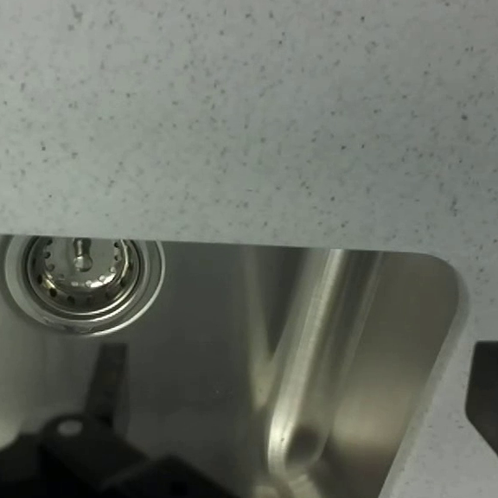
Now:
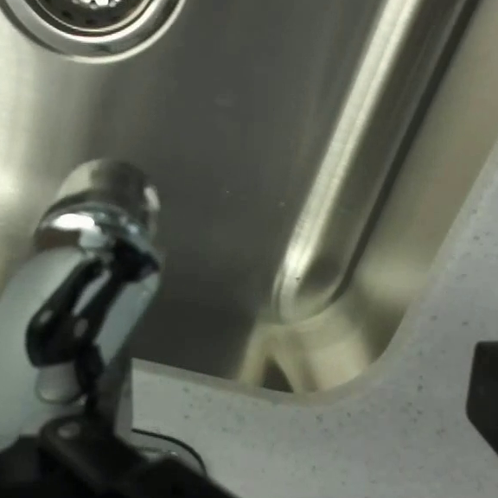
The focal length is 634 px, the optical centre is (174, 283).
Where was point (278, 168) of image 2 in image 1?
[252, 371]
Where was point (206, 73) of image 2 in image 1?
[185, 323]
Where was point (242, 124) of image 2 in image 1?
[219, 349]
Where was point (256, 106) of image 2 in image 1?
[227, 337]
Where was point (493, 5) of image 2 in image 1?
[389, 291]
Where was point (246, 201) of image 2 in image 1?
[232, 397]
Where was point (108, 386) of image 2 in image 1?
on the gripper
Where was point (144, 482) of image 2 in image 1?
on the gripper
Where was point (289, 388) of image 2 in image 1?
out of view
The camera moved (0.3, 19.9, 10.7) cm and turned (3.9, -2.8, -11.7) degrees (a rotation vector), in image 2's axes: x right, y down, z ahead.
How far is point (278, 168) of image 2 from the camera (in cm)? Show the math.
Match in image 1: (252, 371)
Lens distortion: small
Without the rotation = (252, 371) rotated by (-3.9, 2.8, 11.7) degrees = (260, 433)
Shift in y = 433 - 168 = 265 px
Pixels from centre = 433 - 283 = 150 px
Depth = (focal length * move down - pixels from centre * move ahead) / shift = (634 * 19.9 - 150 * 10.7) / 265 = (12616.6 - 1605) / 265 = 11011.6 / 265 = 41.6 cm
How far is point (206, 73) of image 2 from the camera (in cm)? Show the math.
Match in image 1: (185, 323)
Lens distortion: small
Without the rotation = (185, 323) rotated by (-3.9, 2.8, 11.7) degrees = (203, 371)
Shift in y = 371 - 73 = 298 px
Pixels from centre = 371 - 283 = 88 px
Depth = (focal length * move down - pixels from centre * move ahead) / shift = (634 * 19.9 - 88 * 10.7) / 298 = (12616.6 - 941.6) / 298 = 11675 / 298 = 39.2 cm
